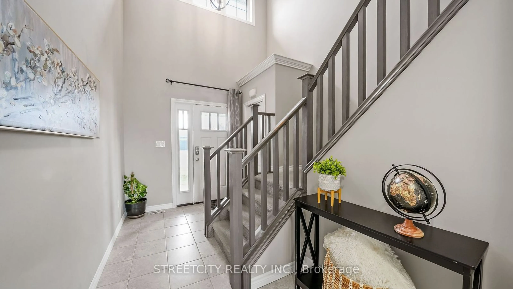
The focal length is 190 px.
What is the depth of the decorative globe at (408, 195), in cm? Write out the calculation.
Opposite edges: (386, 192), (436, 192)
Physical size ≈ 25.9 cm
Apparent size = 436 - 386 = 50 px
Distance from the camera = focal length * physical size / apparent size = 190 * 25.9 / 50 = 98.4 cm
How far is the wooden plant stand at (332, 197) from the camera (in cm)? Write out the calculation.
Opposite edges: (317, 197), (341, 197)
Physical size ≈ 19.3 cm
Apparent size = 341 - 317 = 24 px
Distance from the camera = focal length * physical size / apparent size = 190 * 19.3 / 24 = 152.8 cm
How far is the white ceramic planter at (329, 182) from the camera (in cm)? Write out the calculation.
Opposite edges: (318, 182), (340, 182)
Physical size ≈ 17.3 cm
Apparent size = 340 - 318 = 22 px
Distance from the camera = focal length * physical size / apparent size = 190 * 17.3 / 22 = 149.4 cm
